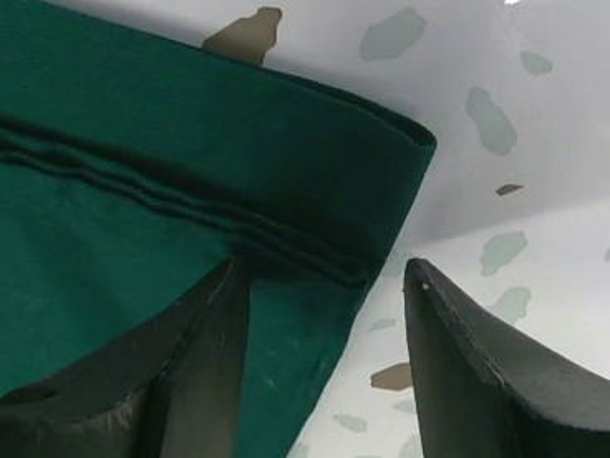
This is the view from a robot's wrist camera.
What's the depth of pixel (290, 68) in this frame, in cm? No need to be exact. About 13 cm.
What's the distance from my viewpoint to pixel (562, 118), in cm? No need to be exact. About 13 cm.
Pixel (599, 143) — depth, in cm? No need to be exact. About 14 cm.
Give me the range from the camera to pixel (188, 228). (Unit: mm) About 158 mm.
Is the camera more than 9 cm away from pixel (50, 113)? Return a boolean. True
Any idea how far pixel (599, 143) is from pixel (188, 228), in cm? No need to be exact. About 10 cm.
